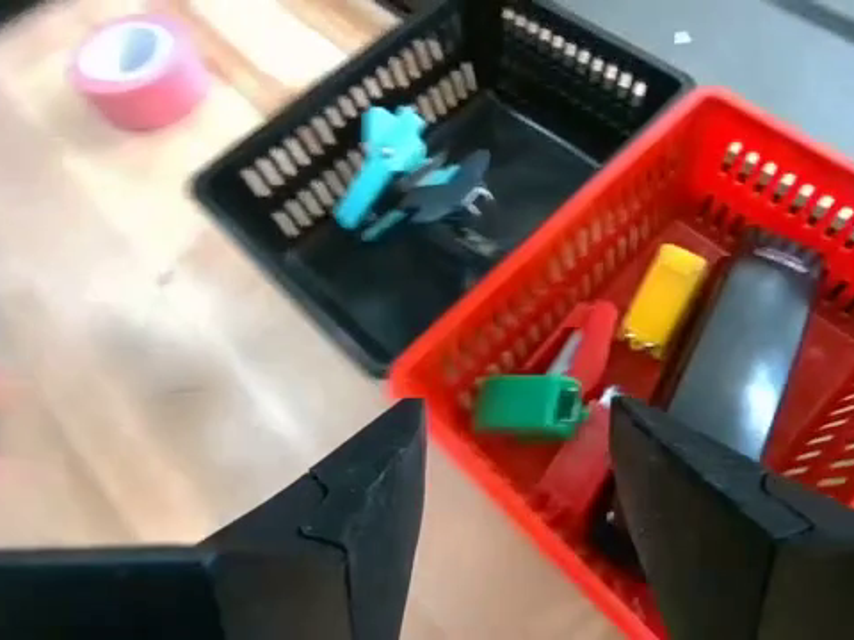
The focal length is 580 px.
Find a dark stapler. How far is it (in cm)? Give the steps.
Pixel: (751, 356)
Endpoints: (697, 321), (796, 358)
Apparent size = √((796 − 697)² + (358 − 321)²) = 106 px
True size ≈ 2.9 cm
Distance from the camera = focal length × true size ÷ apparent size = 580 × 2.9 ÷ 106 = 15.9 cm
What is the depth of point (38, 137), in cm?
30.5
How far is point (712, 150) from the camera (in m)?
0.207
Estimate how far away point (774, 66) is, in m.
0.273
